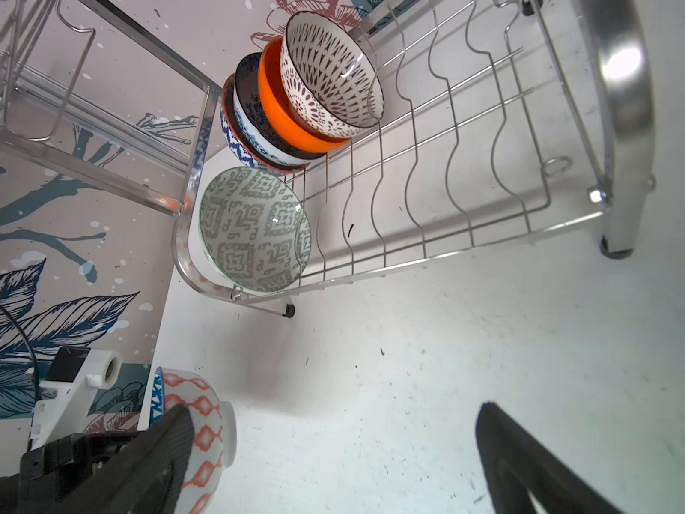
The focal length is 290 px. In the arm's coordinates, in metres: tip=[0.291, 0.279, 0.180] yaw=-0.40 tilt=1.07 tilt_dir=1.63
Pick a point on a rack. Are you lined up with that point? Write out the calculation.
Rack: pixel (623, 112)
Going straight down, the gripper lands at: (476, 406)
Gap right in the picture ≈ 0.102 m
Gap up in the picture ≈ 0.088 m
Picture right, in the arm's axes = (cos(yaw), sin(yaw)) = (cos(-0.40), sin(-0.40)) = (0.921, -0.389)
Picture up, in the arm's axes = (-sin(yaw), cos(yaw)) = (0.389, 0.921)
Move = gap right · picture right + gap up · picture up = 0.102 · (0.921, -0.389) + 0.088 · (0.389, 0.921) = (0.128, 0.041) m
Target = tip + move = (0.291, 0.279) + (0.128, 0.041) = (0.419, 0.320) m
Distance to move = √(0.128² + 0.041²) = 0.134 m
Lined up (within 0.02 m)? 0.134 ≥ 0.02, so no
